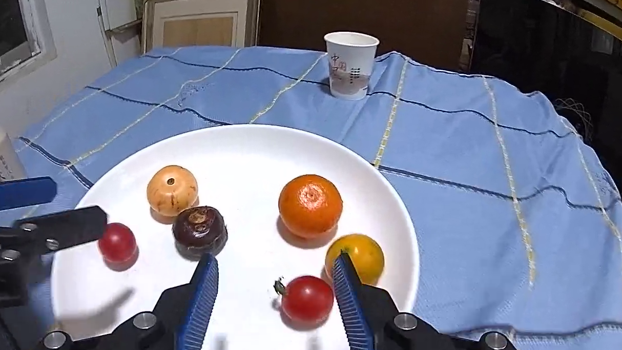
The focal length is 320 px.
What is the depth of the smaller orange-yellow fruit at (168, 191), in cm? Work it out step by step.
True span ≈ 4.2 cm
Opposite edges: (149, 204), (193, 176)
Apparent span = √((193 − 149)² + (204 − 176)²) = 52 px
Depth = focal length × true span ÷ apparent span = 320 × 4.2 ÷ 52 = 25.8 cm
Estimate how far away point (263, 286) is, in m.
0.203
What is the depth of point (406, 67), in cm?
49.0
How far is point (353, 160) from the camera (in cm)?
25.4
